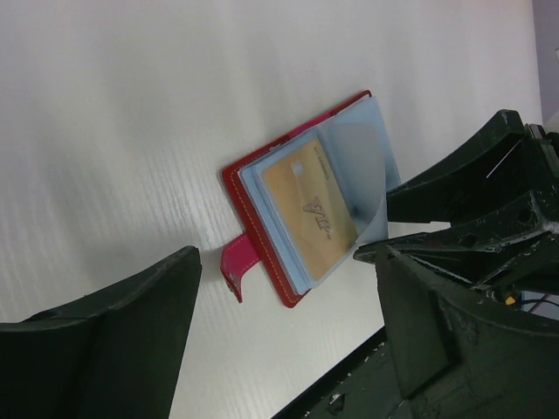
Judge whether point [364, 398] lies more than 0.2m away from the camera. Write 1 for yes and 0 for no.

1

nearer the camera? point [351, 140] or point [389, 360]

point [351, 140]

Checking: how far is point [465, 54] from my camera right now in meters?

about 0.405m

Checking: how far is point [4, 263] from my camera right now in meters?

about 0.140m

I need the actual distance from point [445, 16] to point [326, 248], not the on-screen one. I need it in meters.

about 0.315m

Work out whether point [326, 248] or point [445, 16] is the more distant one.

point [445, 16]

